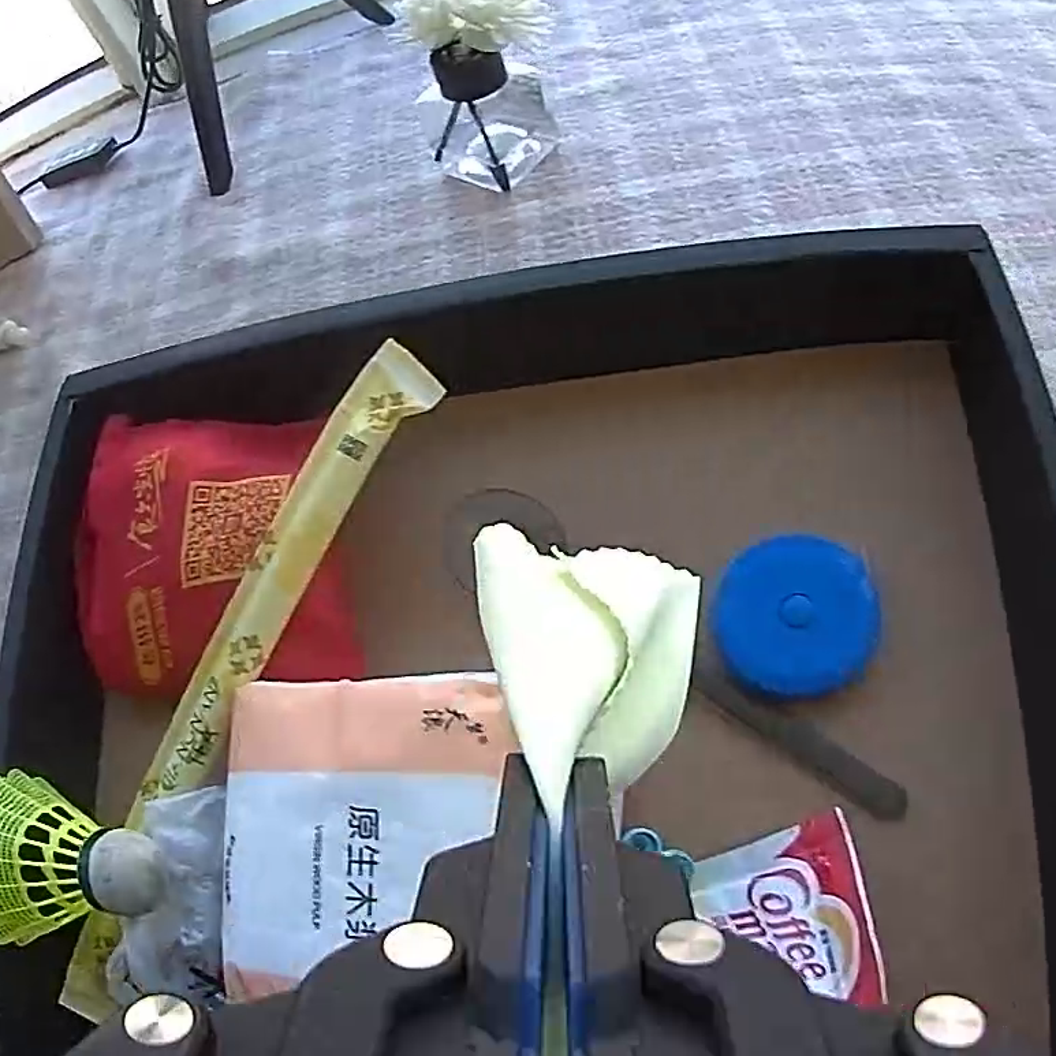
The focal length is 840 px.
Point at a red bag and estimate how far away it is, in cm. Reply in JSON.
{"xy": [183, 496], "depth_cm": 25.4}
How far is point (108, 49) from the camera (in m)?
0.408
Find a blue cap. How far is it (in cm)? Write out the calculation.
Location: (791, 601)
Edges: (764, 540), (827, 692)
Apparent size = sqrt((827 - 764)^2 + (692 - 540)^2) = 165 px
Actual size: about 4.8 cm
Depth = focal length * actual size / apparent size = 840 * 4.8 / 165 = 24.4 cm
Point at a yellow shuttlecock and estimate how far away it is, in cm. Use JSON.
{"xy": [32, 835], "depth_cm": 21.1}
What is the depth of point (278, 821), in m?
0.206
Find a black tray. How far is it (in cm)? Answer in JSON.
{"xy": [851, 287], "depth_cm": 25.2}
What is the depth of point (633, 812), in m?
0.236
